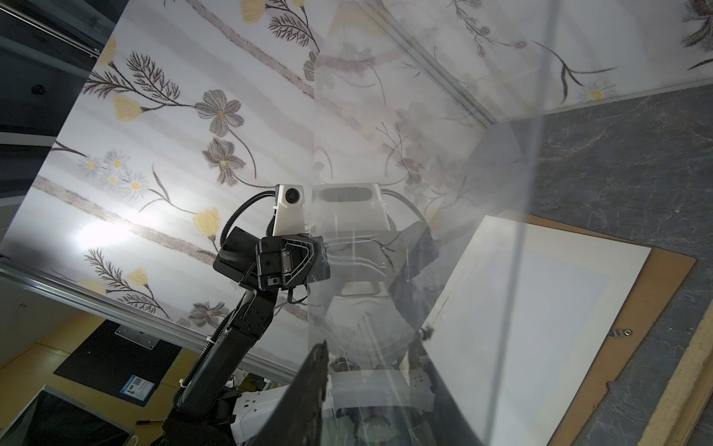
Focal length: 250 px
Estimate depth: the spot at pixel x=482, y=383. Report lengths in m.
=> 0.423
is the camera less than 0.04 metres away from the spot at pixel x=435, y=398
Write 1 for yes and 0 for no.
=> 0
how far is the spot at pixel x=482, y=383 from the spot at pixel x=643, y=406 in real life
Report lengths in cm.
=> 19.7
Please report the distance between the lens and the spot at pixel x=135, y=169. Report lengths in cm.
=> 64.6
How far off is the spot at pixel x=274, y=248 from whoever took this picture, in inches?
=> 14.0
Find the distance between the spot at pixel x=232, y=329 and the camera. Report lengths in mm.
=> 417
